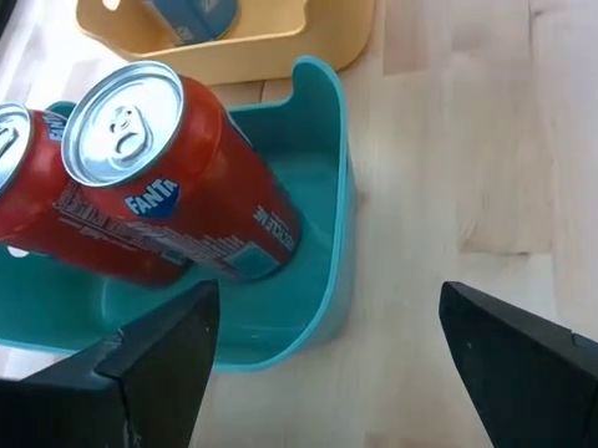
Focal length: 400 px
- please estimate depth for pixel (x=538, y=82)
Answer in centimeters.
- Looks like 23.4 centimeters.
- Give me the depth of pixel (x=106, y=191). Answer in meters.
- I'd estimate 0.141 meters.
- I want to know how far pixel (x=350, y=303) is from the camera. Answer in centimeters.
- Depth: 22.2 centimeters.
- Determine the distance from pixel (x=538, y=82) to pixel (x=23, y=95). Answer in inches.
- roughly 18.1 inches
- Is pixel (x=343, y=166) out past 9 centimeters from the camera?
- Yes
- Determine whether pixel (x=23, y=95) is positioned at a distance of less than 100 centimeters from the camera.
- Yes
